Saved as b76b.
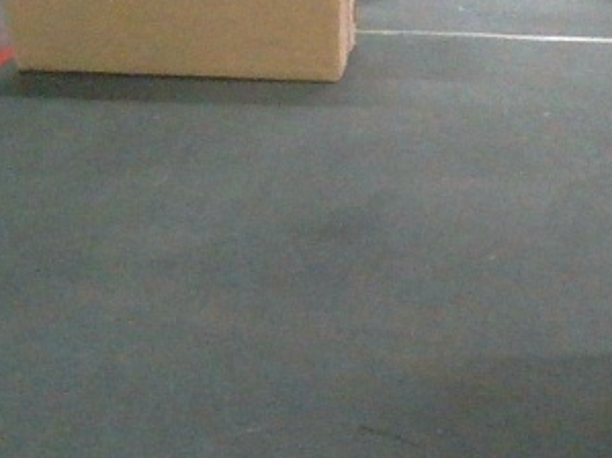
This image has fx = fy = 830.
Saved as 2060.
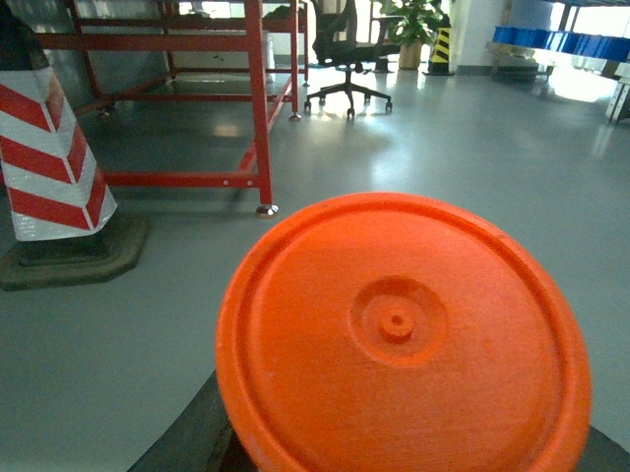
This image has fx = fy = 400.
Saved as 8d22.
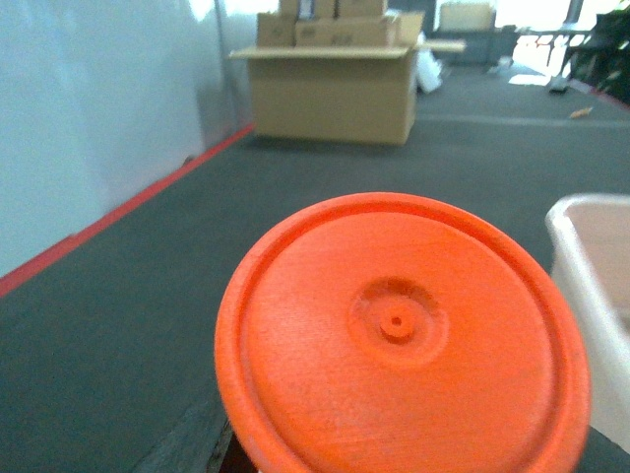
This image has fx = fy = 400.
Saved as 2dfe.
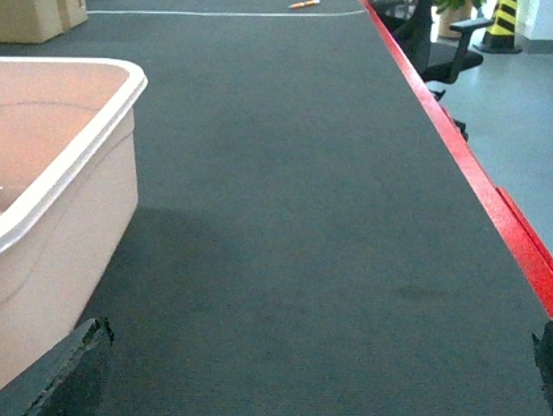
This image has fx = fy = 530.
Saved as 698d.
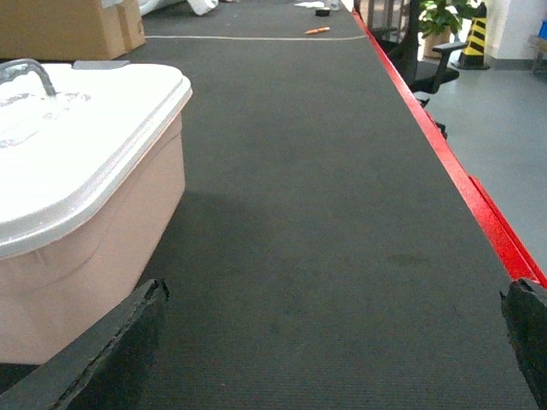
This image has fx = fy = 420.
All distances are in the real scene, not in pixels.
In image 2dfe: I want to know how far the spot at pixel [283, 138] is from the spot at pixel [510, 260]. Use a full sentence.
Taking depth into account, the spot at pixel [283, 138] and the spot at pixel [510, 260] are 35.4 centimetres apart.
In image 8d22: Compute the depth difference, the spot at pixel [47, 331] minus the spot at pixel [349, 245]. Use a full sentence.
The spot at pixel [47, 331] is farther from the camera than the spot at pixel [349, 245] by 43.4 centimetres.
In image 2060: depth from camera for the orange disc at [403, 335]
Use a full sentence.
The estimated depth of the orange disc at [403, 335] from the camera is 6.4 centimetres.
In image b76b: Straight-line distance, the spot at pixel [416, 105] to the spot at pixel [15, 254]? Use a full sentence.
The Euclidean distance from the spot at pixel [416, 105] to the spot at pixel [15, 254] measures 56.7 centimetres.
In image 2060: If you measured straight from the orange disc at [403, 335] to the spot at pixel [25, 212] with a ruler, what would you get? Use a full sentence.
The actual distance between the orange disc at [403, 335] and the spot at pixel [25, 212] is close to 125.9 centimetres.
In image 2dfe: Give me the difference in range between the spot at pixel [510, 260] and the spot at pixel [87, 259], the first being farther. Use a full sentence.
The camera's distance to the spot at pixel [510, 260] is greater than its distance to the spot at pixel [87, 259] by 9.1 centimetres.
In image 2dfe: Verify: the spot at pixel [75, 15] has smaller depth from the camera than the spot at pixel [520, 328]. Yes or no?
no
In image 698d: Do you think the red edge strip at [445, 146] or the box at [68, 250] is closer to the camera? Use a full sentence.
Out of the red edge strip at [445, 146] and the box at [68, 250], closest to the camera is the box.
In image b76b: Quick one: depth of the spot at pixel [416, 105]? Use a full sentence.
Along the camera's viewing axis, the spot at pixel [416, 105] is 106.9 centimetres out.
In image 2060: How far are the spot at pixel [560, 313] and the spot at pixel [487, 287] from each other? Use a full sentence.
The distance of the spot at pixel [560, 313] from the spot at pixel [487, 287] is about 1.2 centimetres.
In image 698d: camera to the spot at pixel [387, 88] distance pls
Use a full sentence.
By my estimate, the spot at pixel [387, 88] is 94.9 centimetres from the camera.
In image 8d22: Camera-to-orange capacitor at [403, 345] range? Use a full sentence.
The depth of the orange capacitor at [403, 345] is 6.3 centimetres.
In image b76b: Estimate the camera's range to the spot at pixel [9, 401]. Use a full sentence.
Along the camera's viewing axis, the spot at pixel [9, 401] is 49.1 centimetres out.
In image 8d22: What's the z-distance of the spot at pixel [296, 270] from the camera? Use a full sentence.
The camera sees the spot at pixel [296, 270] at a depth of 6.5 centimetres.
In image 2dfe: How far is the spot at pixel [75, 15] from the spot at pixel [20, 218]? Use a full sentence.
The vector from the spot at pixel [75, 15] to the spot at pixel [20, 218] has a length of 119.9 centimetres.
